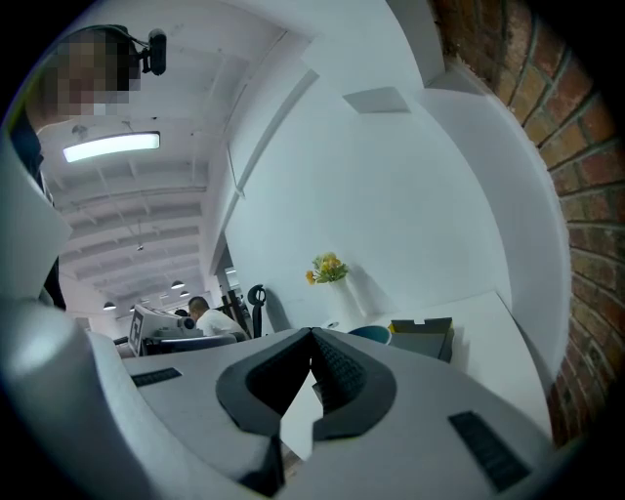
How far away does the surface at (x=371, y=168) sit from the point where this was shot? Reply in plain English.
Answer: The surface at (x=371, y=168) lies at roughly 20.3 inches from the camera.
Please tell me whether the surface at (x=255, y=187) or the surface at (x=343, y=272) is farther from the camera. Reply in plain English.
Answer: As for the surface at (x=255, y=187) and the surface at (x=343, y=272), the farther away is the surface at (x=255, y=187).
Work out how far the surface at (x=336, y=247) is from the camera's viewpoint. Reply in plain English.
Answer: The camera is separated from the surface at (x=336, y=247) by 28.1 inches.
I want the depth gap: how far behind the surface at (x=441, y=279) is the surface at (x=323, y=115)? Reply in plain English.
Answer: The surface at (x=323, y=115) is farther from the camera than the surface at (x=441, y=279) by 6.8 inches.
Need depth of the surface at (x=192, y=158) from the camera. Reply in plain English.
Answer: The camera's distance to the surface at (x=192, y=158) comes out to 67.0 inches.
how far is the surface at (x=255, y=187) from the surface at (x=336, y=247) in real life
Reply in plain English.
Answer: The distance separating the surface at (x=336, y=247) and the surface at (x=255, y=187) is roughly 35.6 inches.
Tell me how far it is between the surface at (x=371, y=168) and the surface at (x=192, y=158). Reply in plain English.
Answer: The straight-line distance between the surface at (x=371, y=168) and the surface at (x=192, y=158) is 105.4 inches.
